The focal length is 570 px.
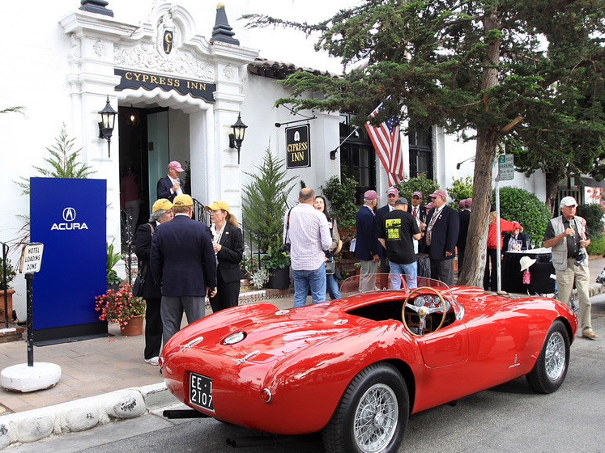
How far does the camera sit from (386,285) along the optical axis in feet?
16.1

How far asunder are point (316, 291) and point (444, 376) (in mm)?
3466

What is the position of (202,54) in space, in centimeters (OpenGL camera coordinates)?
(-192, 329, -1083)

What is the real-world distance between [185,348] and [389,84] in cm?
553

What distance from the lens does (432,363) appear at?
13.2 feet

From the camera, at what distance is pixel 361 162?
14144mm

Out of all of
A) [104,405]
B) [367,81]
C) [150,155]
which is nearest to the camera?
[104,405]

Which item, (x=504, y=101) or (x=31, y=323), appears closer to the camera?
(x=31, y=323)

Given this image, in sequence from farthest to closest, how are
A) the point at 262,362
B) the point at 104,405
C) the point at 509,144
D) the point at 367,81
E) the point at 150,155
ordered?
1. the point at 150,155
2. the point at 509,144
3. the point at 367,81
4. the point at 104,405
5. the point at 262,362

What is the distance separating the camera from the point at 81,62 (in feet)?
30.2

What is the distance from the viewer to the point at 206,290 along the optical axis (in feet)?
20.5

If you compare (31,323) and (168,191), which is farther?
(168,191)

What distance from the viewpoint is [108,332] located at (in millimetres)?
7660

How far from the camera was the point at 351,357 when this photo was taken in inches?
136

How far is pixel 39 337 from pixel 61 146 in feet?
11.5

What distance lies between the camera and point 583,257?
7.92m

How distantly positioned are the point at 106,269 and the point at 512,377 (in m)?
5.49

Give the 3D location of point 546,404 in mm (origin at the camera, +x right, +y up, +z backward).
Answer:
(2087, -1532, -4993)

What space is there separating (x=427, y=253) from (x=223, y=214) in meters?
4.52

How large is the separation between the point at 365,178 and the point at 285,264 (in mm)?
4362

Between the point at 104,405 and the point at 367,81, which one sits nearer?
the point at 104,405

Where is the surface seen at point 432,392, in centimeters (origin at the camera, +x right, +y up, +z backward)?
(90, -116, -402)

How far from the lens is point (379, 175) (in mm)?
14345
